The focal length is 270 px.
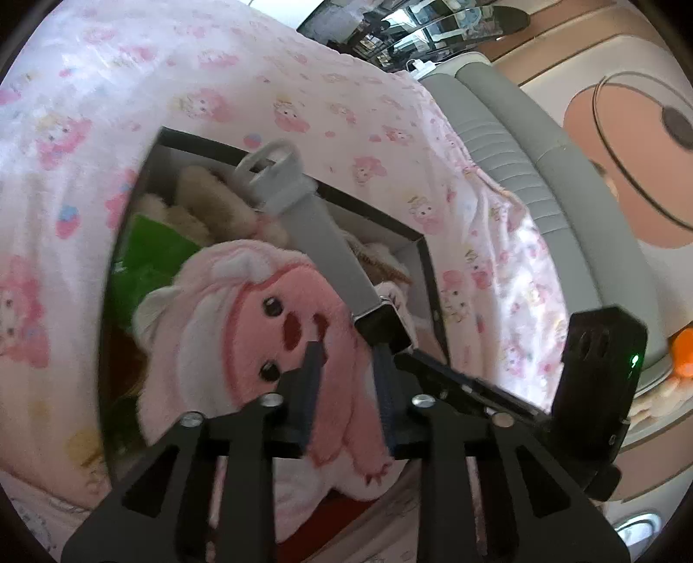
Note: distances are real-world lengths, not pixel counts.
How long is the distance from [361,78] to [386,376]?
904 mm

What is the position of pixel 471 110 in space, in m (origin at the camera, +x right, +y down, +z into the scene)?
(0.512, -0.698, 0.820)

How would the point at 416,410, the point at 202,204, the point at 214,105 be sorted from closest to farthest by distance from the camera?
the point at 416,410, the point at 202,204, the point at 214,105

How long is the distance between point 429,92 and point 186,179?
1.218 metres

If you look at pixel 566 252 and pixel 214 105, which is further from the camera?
pixel 566 252

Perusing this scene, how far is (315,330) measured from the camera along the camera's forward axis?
13.8 cm

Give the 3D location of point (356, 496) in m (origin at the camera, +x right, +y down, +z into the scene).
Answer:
(0.007, 0.123, 0.117)

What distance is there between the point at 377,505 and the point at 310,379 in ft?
0.804

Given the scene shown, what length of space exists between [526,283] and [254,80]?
667mm

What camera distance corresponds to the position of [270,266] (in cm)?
13.8

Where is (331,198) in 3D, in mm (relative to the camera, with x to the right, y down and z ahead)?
(-12, -76, 232)

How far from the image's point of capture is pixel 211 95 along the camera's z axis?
288 millimetres

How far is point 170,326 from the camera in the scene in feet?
0.328

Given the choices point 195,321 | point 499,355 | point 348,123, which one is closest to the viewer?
point 195,321

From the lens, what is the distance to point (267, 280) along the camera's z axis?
0.135m

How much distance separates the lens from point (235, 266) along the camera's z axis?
127 millimetres

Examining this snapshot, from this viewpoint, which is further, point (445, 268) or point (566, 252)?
point (566, 252)

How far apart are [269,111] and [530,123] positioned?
92.4 centimetres

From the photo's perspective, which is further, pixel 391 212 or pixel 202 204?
pixel 391 212

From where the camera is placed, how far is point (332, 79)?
1.952 ft

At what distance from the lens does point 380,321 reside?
0.139 metres

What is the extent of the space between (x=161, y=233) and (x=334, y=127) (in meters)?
0.488

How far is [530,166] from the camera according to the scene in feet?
2.189
